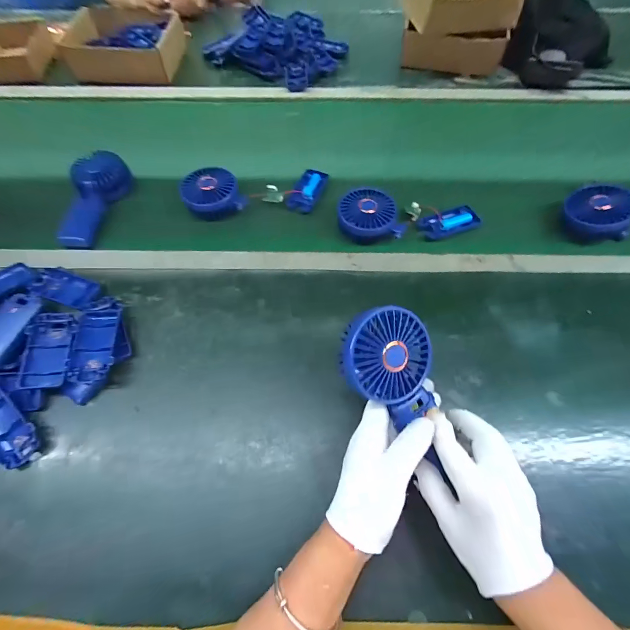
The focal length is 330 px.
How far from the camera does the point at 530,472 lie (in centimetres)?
35.6

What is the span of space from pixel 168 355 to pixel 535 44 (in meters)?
0.917

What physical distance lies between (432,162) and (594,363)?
54.5 cm

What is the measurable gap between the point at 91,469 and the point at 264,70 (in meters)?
0.800

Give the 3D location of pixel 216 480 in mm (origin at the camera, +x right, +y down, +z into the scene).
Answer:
(-109, 183, 367)

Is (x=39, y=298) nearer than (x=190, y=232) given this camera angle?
Yes

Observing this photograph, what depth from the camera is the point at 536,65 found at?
659mm

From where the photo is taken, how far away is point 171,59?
71.7 cm

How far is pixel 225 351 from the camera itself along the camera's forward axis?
1.407 feet

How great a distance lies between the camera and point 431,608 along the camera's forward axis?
0.321 meters

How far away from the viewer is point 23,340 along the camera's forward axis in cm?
40.1

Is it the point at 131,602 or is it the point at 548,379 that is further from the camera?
the point at 548,379

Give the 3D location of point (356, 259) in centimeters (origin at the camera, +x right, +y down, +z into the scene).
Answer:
(6.2, -8.2, 49.5)

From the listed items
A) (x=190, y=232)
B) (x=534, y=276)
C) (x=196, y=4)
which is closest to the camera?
(x=534, y=276)

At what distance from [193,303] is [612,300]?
59.4 centimetres

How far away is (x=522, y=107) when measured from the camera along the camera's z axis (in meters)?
0.667

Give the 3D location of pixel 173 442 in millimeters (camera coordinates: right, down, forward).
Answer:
(-163, 147, 383)

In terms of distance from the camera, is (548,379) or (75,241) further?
(75,241)

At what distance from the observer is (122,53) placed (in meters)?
0.683

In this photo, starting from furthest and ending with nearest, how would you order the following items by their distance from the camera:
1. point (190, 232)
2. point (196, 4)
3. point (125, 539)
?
point (196, 4), point (190, 232), point (125, 539)

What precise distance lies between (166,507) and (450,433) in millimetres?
303

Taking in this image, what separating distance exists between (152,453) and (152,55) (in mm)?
763

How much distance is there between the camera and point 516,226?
0.630 meters
